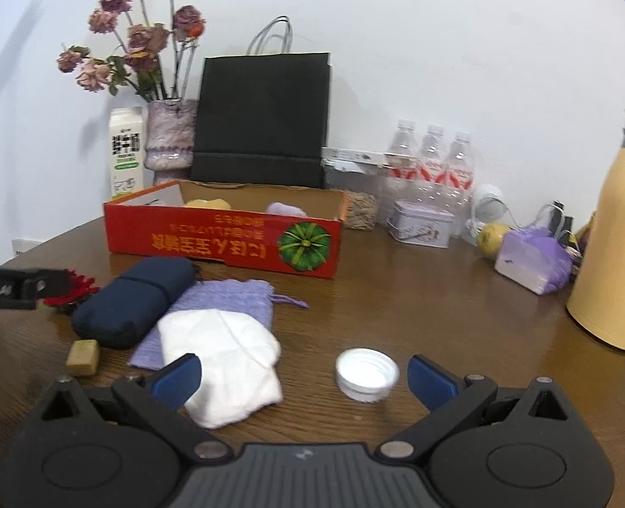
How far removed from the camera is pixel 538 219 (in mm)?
621

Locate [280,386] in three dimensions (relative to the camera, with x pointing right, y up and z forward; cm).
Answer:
(-2.2, -9.0, 20.3)

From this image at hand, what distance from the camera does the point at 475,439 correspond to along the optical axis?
0.052 metres

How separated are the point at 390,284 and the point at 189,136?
19.15 inches

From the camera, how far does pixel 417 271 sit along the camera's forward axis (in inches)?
16.96

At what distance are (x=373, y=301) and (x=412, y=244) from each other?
256mm

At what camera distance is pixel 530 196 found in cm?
61.3

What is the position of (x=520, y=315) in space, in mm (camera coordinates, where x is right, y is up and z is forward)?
(260, -71, 327)

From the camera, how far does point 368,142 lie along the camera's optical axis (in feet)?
2.110

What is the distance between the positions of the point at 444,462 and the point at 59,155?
1133 mm

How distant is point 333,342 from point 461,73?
63.8 cm

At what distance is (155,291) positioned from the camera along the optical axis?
25.4 cm

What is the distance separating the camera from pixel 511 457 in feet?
0.142

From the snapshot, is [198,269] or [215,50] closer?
[198,269]

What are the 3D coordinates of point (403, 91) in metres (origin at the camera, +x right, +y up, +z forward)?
(0.194, 0.349, 0.594)

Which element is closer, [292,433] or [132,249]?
[292,433]

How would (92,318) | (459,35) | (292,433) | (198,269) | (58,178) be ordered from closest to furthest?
1. (292,433)
2. (92,318)
3. (198,269)
4. (459,35)
5. (58,178)

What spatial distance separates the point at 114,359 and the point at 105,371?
1.4 centimetres

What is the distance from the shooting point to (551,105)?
0.531 metres

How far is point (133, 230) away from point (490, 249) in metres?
0.564

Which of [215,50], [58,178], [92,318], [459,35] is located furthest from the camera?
[58,178]

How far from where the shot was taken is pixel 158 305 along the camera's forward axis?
246 mm
